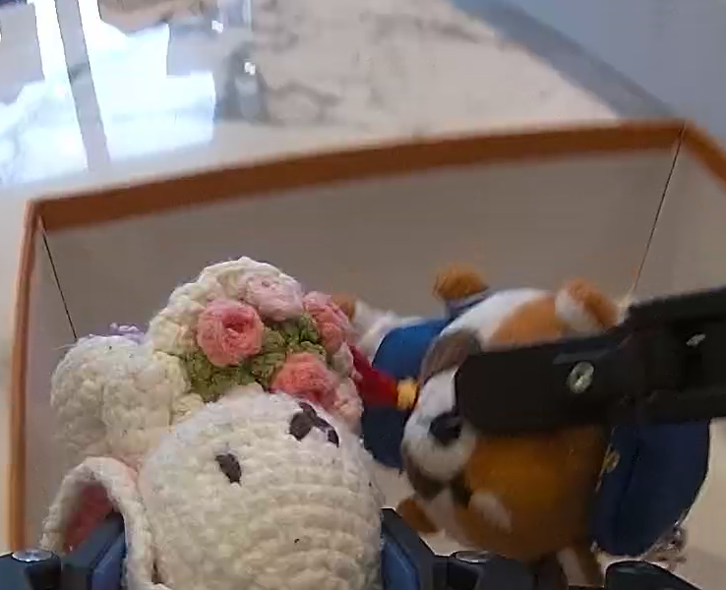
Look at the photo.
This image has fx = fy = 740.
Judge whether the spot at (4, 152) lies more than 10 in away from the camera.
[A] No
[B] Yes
[B]
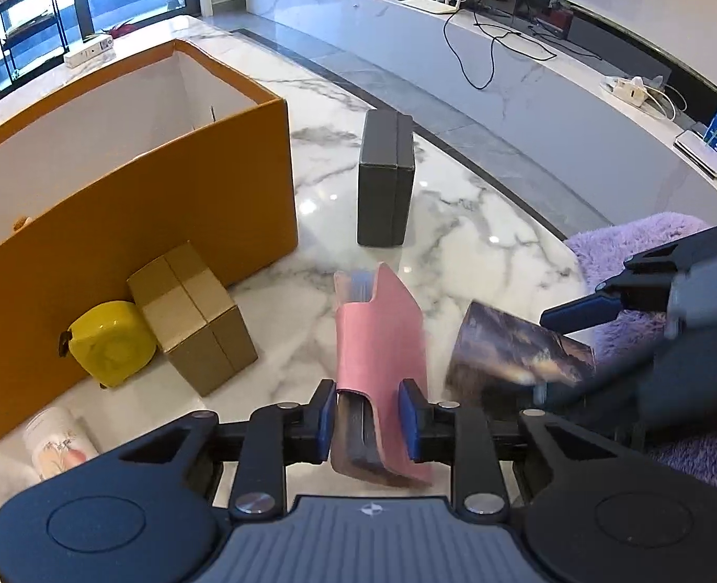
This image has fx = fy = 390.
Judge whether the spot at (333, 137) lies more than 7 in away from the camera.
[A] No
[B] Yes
[B]
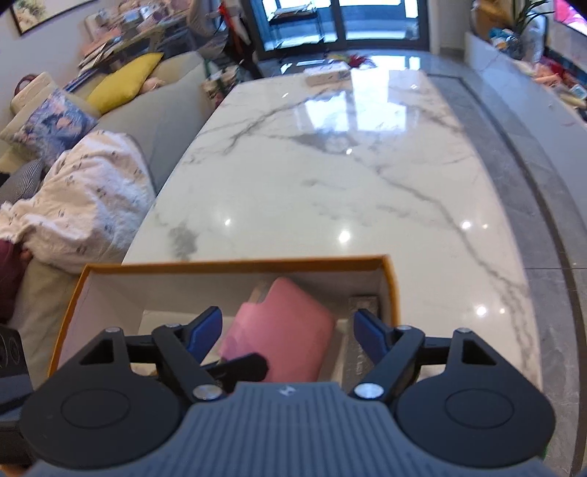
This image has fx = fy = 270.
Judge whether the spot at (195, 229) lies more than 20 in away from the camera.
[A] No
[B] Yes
[A]
